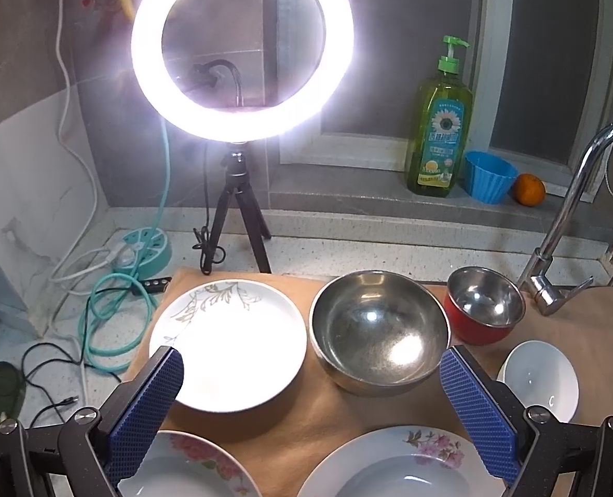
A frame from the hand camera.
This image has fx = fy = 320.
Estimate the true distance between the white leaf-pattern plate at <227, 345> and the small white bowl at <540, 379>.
Approximately 14.7 in.
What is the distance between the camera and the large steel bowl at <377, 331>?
Somewhere near 13.4 in.
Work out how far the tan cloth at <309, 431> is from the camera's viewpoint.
10.9 in.
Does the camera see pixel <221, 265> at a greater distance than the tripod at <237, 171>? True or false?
true
